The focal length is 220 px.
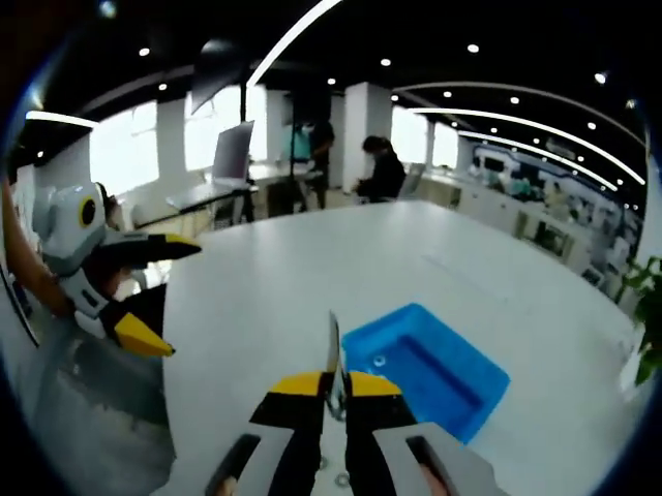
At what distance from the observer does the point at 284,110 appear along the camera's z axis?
1.530 meters

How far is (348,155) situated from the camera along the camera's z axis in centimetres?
379.9

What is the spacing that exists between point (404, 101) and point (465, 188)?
10.833ft

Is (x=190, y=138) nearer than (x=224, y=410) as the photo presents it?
No

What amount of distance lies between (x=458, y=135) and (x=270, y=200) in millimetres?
5636

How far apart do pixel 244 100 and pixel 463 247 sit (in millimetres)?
969

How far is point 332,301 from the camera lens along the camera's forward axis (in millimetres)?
365

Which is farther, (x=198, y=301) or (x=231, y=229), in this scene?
(x=231, y=229)

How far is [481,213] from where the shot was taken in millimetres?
2107

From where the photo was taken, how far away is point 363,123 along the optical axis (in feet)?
10.357

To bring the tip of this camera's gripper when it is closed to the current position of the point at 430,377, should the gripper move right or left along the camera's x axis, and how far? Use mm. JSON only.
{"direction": "right", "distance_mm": 117}

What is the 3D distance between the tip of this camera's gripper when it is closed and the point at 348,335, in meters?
0.106

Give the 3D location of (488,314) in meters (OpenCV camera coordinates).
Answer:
(0.289, 0.093, 0.326)

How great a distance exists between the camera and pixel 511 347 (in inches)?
9.91

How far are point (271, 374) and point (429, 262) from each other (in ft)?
1.385

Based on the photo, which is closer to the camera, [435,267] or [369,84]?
[435,267]

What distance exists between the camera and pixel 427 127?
451.2 cm

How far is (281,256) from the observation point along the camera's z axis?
19.53 inches

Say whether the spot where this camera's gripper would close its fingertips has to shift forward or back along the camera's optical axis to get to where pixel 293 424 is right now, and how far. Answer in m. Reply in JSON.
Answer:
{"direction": "back", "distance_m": 0.064}

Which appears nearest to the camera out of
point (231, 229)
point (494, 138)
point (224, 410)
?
point (224, 410)

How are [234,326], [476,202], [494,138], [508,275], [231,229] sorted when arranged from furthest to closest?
[494,138] → [476,202] → [231,229] → [508,275] → [234,326]

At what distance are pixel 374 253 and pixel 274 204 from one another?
2162 mm

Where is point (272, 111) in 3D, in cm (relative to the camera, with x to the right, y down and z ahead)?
(-113.8, -286.7, 322.8)

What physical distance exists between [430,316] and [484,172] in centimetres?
557.1

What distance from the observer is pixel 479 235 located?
2.309ft

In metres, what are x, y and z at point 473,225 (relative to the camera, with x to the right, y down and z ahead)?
(0.604, -0.169, 0.798)

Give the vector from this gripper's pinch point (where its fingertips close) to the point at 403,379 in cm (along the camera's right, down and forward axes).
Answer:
(8.1, 7.8, 10.5)
